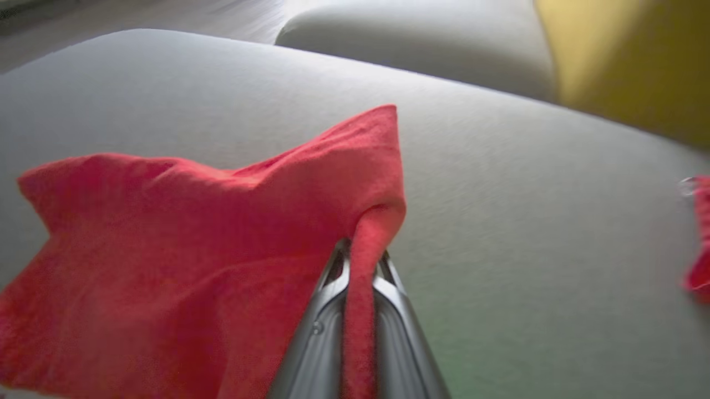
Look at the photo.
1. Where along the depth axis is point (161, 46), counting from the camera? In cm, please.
35.9
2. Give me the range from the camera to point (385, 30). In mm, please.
530
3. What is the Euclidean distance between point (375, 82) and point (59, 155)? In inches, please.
11.9
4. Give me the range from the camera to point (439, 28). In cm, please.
54.4
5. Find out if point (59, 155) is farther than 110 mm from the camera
Yep
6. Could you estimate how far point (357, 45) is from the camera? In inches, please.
20.8
